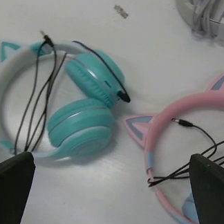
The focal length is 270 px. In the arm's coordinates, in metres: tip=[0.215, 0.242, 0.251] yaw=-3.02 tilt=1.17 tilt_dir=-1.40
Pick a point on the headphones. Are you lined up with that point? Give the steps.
Headphones: pixel (81, 123)
Spot straight below the gripper: (135, 188)
Gap right in the image ≈ -0.059 m
Gap up in the image ≈ 0.071 m
Image right, in the arm's axes = (cos(yaw), sin(yaw)) = (cos(-3.02), sin(-3.02)) = (-0.993, -0.121)
Image up, in the arm's axes = (-sin(yaw), cos(yaw)) = (0.121, -0.993)
Move = gap right × image right + gap up × image up = -0.059 × (-0.993, -0.121) + 0.071 × (0.121, -0.993) = (0.067, -0.063) m
New position = tip + move = (0.215, 0.242) + (0.067, -0.063) = (0.282, 0.179) m
Length of the move = √(0.067² + (-0.063)²) = 0.092 m
Lined up (within 0.02 m)? 0.092 ≥ 0.02, so no
